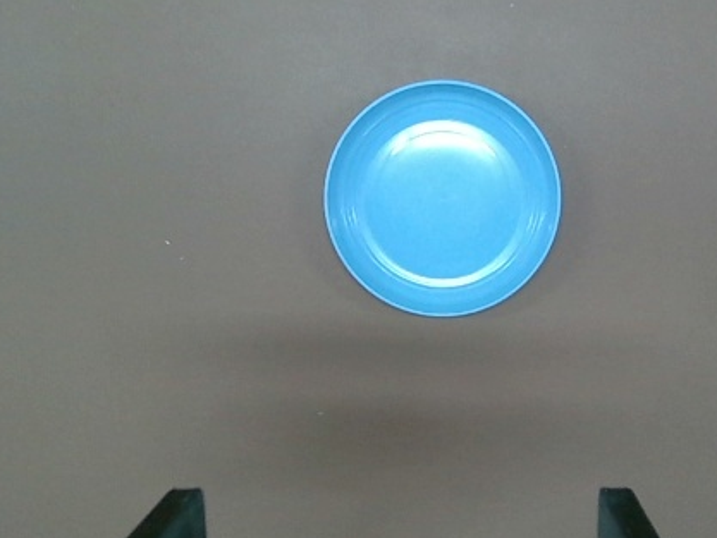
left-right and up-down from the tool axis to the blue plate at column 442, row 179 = Right 0.7 centimeters; up 8.8 centimeters.
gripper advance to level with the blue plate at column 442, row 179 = 41.7 centimeters.
